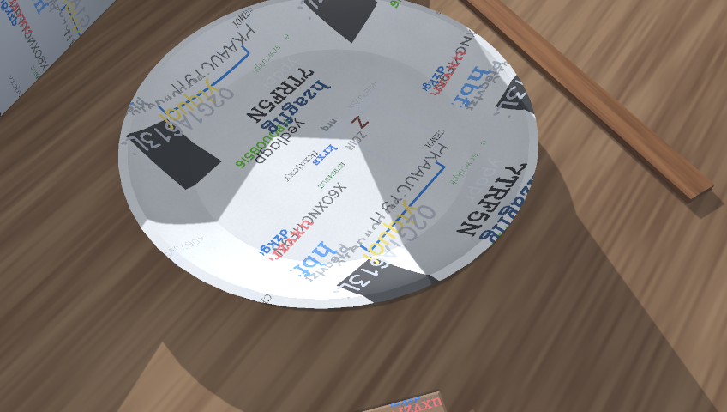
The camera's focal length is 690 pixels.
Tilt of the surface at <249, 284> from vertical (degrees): 54
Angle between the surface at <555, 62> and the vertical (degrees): 90
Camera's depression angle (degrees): 54
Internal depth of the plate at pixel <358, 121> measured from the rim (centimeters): 1.1
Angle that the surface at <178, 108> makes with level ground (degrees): 28
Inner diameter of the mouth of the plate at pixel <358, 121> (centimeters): 14.2
